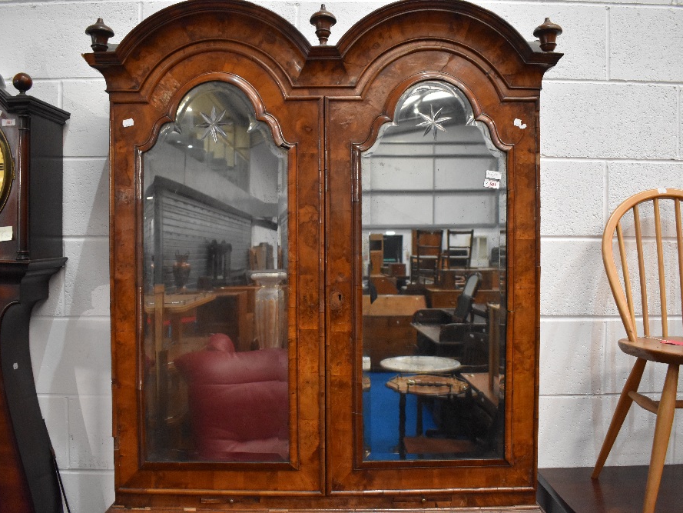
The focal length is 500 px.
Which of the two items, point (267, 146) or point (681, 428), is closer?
point (267, 146)

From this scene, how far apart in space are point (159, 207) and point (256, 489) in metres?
0.86

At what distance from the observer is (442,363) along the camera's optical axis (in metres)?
1.46

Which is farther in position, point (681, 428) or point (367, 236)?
point (681, 428)

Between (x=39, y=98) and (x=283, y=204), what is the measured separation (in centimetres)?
125

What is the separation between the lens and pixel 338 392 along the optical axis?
1.42m

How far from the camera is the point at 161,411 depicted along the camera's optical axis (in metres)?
1.43

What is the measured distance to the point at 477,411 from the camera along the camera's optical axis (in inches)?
57.6

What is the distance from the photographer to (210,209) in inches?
56.4

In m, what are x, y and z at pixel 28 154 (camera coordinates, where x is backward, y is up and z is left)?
(-1.68, 0.35, 1.08)

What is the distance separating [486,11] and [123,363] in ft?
4.58

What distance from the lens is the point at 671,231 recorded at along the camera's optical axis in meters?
2.03

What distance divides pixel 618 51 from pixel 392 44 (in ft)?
3.78

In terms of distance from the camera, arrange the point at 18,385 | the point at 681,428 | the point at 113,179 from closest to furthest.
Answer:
the point at 113,179, the point at 18,385, the point at 681,428

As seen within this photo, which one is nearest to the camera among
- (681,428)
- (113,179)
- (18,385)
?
(113,179)

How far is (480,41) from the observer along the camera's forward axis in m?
1.40

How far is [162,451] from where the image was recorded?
143 cm

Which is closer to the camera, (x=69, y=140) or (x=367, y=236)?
(x=367, y=236)

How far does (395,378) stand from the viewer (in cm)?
146

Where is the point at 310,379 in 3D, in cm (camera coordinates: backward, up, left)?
(-141, -35, 9)

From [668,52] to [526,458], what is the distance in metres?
1.69

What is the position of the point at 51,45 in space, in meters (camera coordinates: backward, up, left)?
(-1.94, 0.84, 1.15)

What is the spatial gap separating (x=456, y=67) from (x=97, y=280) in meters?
1.52
